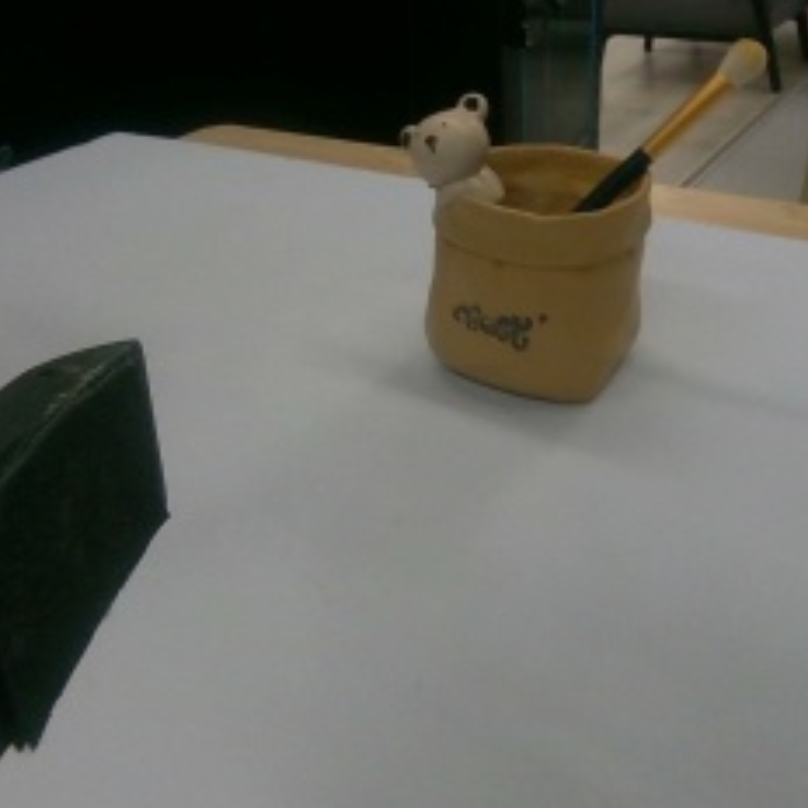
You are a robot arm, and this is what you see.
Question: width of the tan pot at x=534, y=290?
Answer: approximately 75 mm

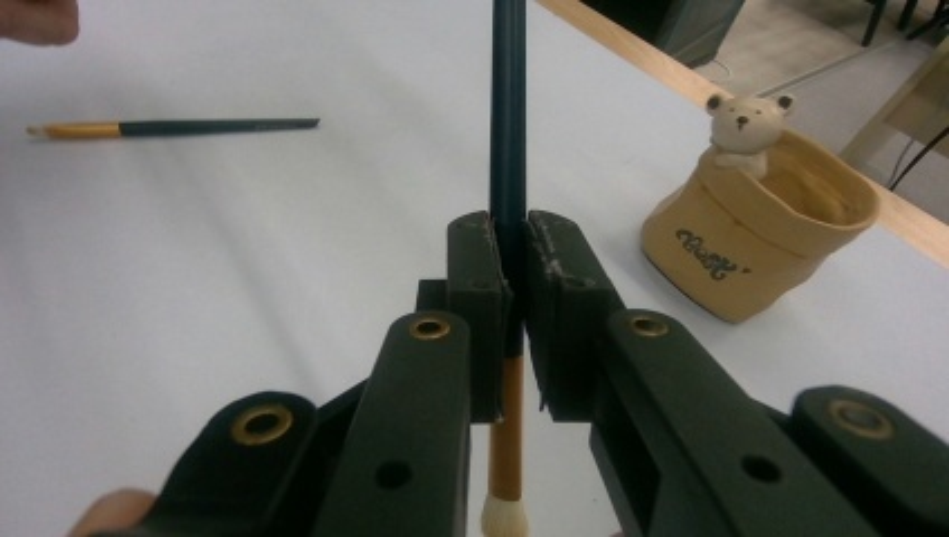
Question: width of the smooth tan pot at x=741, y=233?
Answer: approximately 98 mm

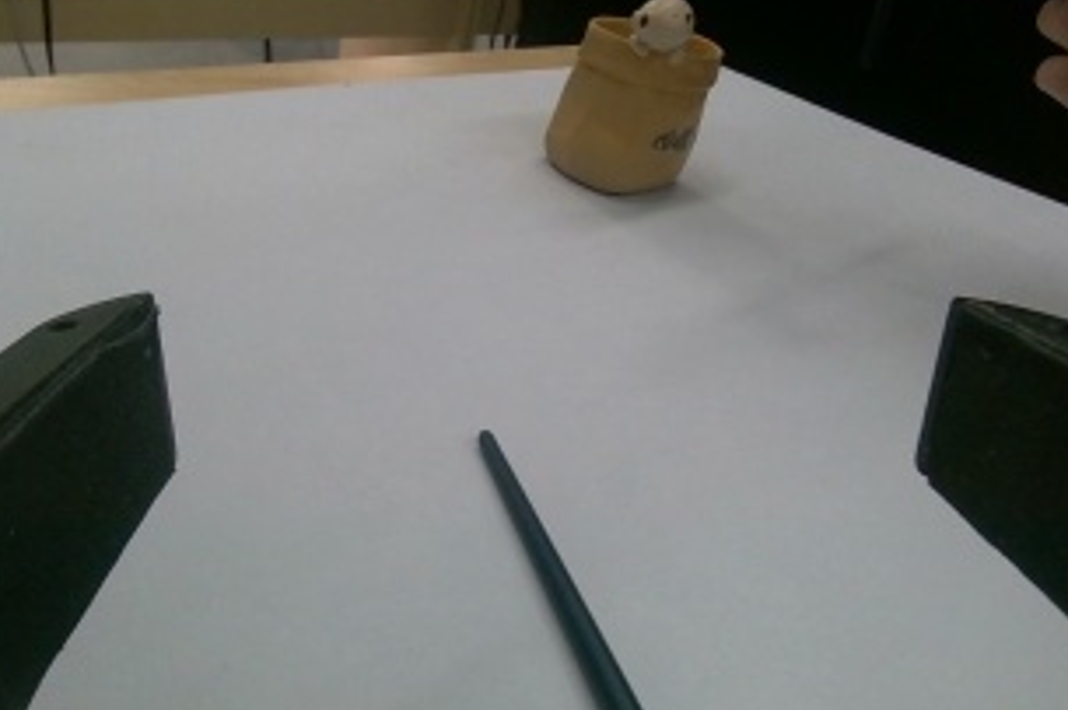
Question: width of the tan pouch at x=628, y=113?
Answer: approximately 73 mm

